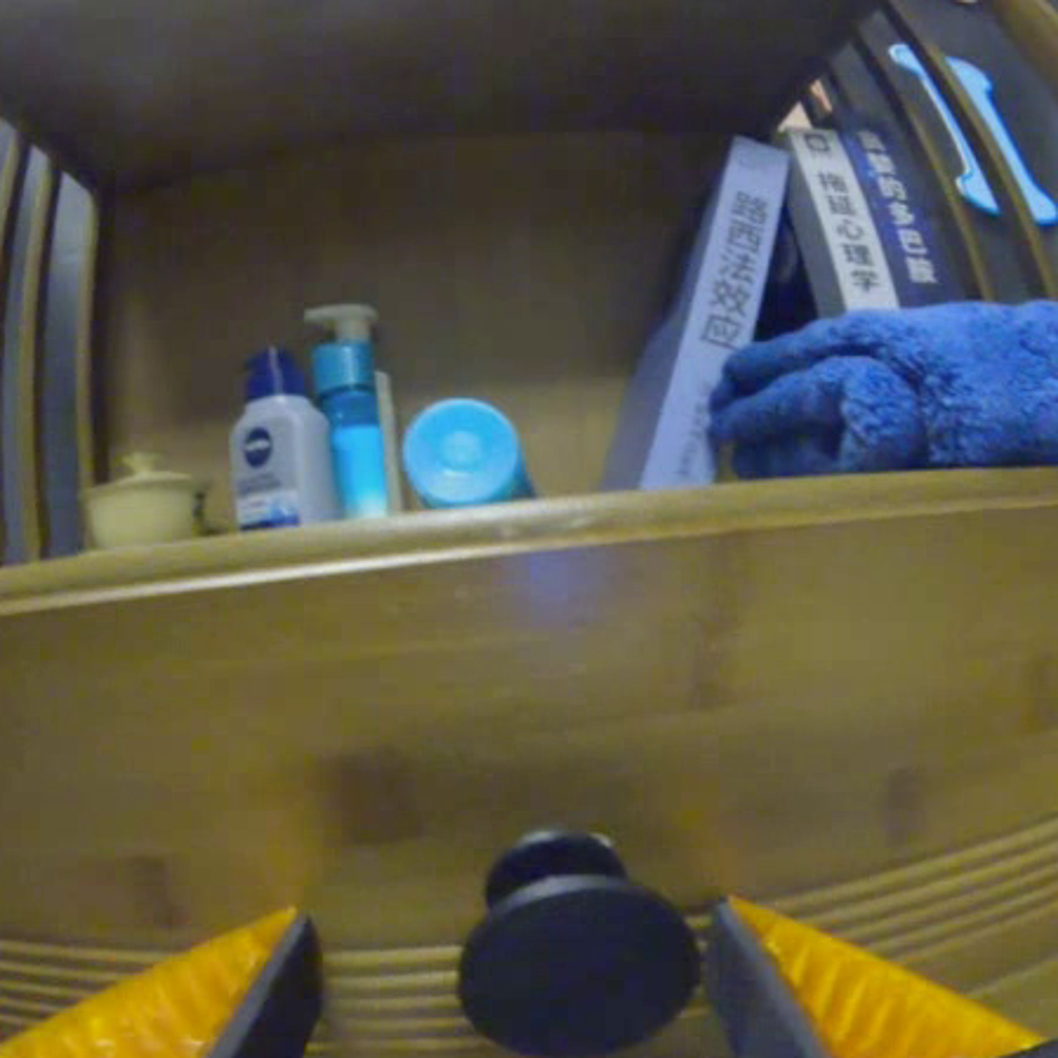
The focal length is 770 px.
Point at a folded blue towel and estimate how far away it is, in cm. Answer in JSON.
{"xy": [986, 382], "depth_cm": 15.9}
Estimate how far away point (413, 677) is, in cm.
13.4
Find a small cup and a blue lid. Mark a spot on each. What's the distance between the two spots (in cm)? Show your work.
Small cup: at (147, 505), depth ≈ 39.4 cm
Blue lid: at (465, 455), depth ≈ 19.6 cm
Gap across the image ≈ 19.5 cm
Depth gap = 39.4 − 19.6 = 19.8 cm
Distance = √(gap across the image² + depth gap²) = √(19.5² + 19.8²) = 27.8 cm
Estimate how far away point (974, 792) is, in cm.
14.8
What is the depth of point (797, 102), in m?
0.407
